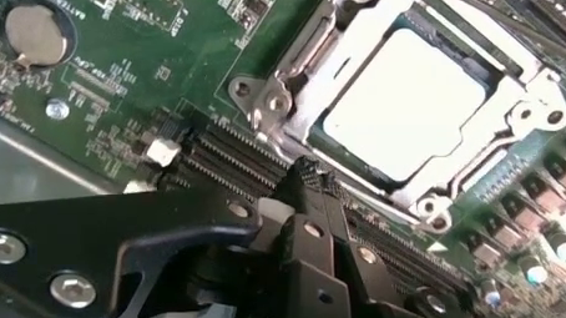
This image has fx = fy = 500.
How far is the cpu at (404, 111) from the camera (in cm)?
16.2
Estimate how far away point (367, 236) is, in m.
0.204
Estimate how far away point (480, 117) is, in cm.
16.6
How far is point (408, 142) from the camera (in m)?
0.172
